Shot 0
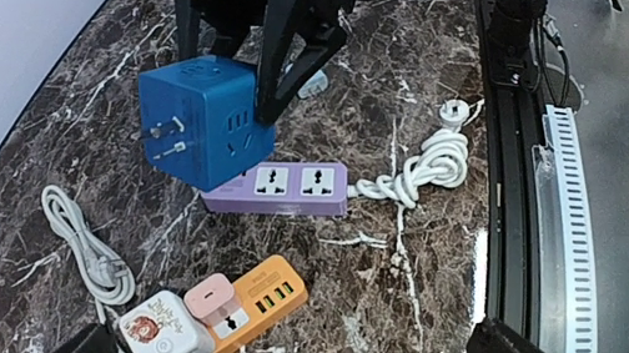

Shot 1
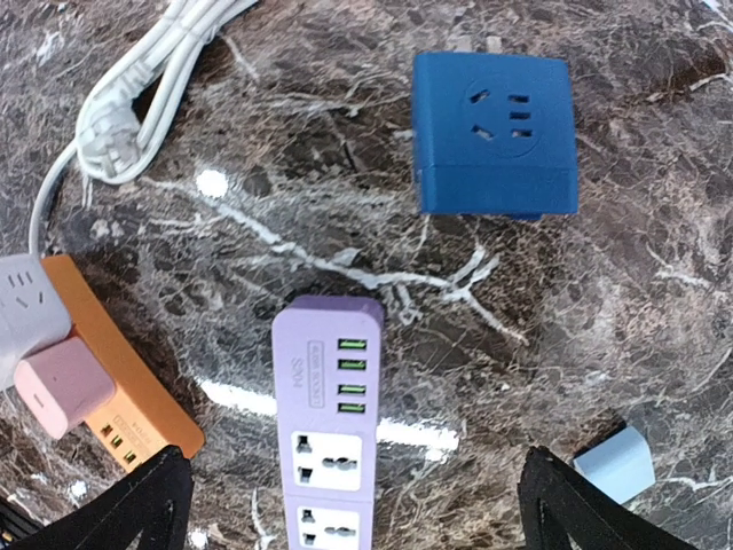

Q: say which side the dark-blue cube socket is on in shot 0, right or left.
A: left
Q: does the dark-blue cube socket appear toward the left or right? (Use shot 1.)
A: right
